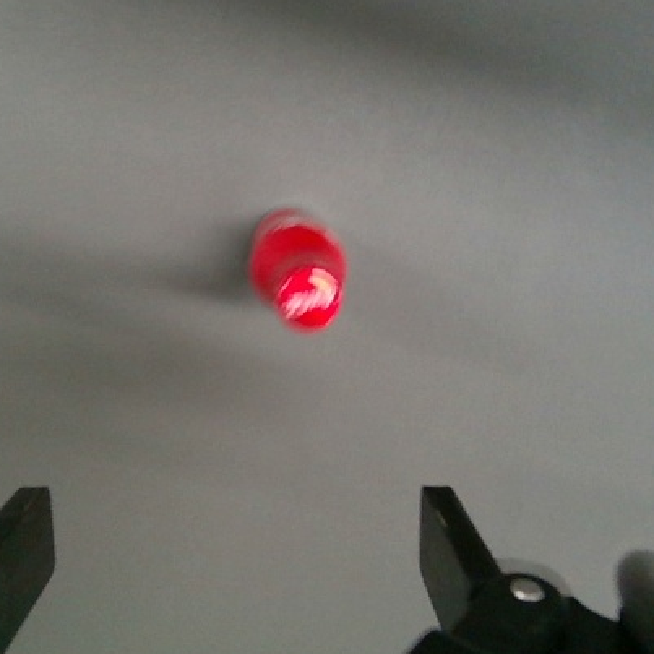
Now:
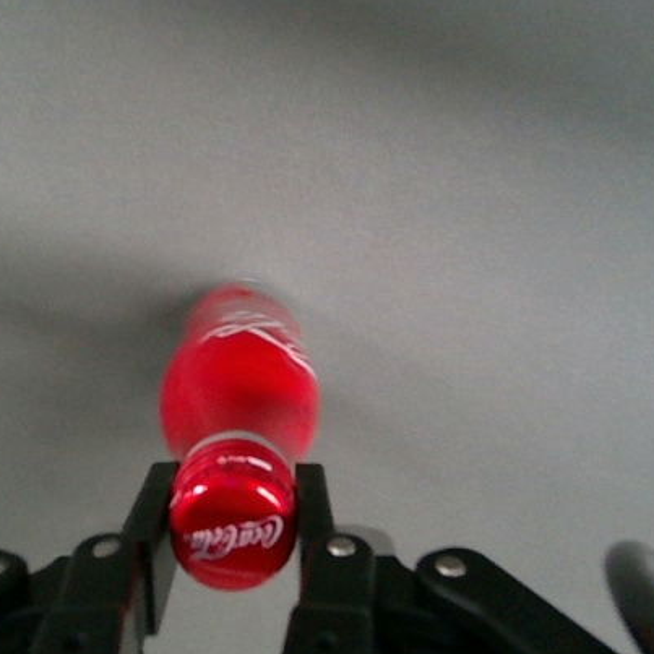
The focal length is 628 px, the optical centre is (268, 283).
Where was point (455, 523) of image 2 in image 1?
[444, 378]
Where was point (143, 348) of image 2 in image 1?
[227, 254]
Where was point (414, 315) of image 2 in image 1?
[414, 230]
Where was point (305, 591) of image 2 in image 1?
on the gripper
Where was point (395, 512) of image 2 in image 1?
[402, 369]
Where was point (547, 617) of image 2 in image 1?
on the gripper
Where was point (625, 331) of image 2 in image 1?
[564, 240]
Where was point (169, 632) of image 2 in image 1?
[246, 454]
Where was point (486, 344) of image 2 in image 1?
[464, 250]
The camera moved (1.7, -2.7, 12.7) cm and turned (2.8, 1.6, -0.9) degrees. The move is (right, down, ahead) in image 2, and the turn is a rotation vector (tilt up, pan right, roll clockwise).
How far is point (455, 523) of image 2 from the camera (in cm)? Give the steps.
In image 1: (444, 378)
Lens distortion: small
With the camera's turn undone = (444, 378) rotated by (-2.8, -1.6, 0.9) degrees = (425, 411)
Parallax in y = 411 - 523 = -112 px
Pixels from centre = 411 - 283 = 128 px
Depth = (focal length · move down - pixels from centre · move ahead) / parallax = (628 · (-2.7) - 128 · 12.7) / (-112) = (-1695.6 - 1625.6) / (-112) = -3321.2 / (-112) = 29.7 cm
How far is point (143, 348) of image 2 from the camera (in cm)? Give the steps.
In image 1: (227, 254)
Lens distortion: small
With the camera's turn undone = (227, 254) rotated by (-2.8, -1.6, 0.9) degrees = (210, 284)
Parallax in x = 210 - 143 = 67 px
Pixels from centre = 210 - 268 = -58 px
Depth = (focal length · move right - pixels from centre · move ahead) / parallax = (628 · 1.7 - (-58) · 12.7) / 67 = (1067.6 - (-736.6)) / 67 = 1804.2 / 67 = 26.9 cm
